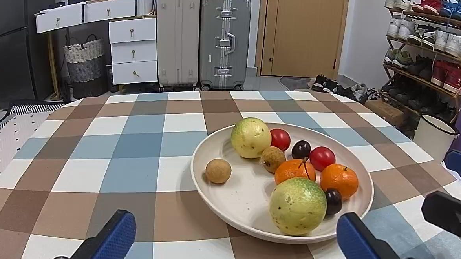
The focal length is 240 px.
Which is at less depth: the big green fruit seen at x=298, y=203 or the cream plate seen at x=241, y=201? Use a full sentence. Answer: In the comparison between the big green fruit seen at x=298, y=203 and the cream plate seen at x=241, y=201, the closer to the camera is the big green fruit.
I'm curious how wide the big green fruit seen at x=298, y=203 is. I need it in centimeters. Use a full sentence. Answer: Width-wise, the big green fruit seen at x=298, y=203 comes in at 5.5 cm.
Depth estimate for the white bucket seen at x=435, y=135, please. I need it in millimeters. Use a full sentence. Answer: The estimated depth of the white bucket seen at x=435, y=135 from the camera is 1067 mm.
